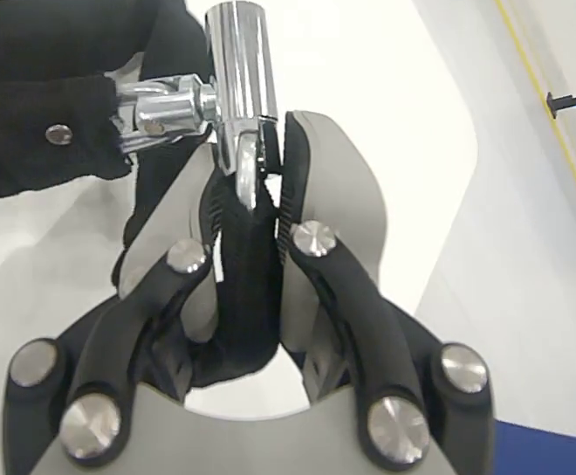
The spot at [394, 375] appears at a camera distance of 7.0 cm.
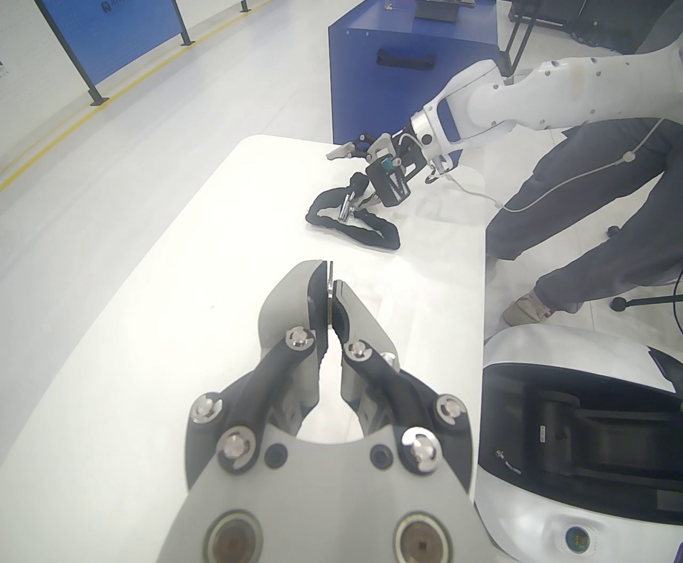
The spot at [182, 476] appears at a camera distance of 29.3 cm.
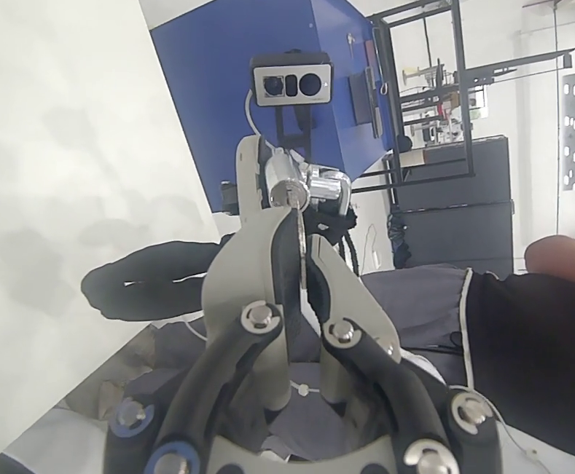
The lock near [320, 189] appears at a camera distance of 17.6 cm.
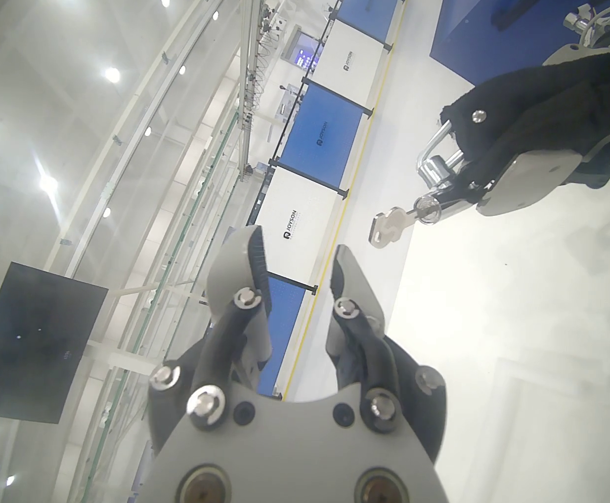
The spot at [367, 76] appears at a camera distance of 376.9 cm.
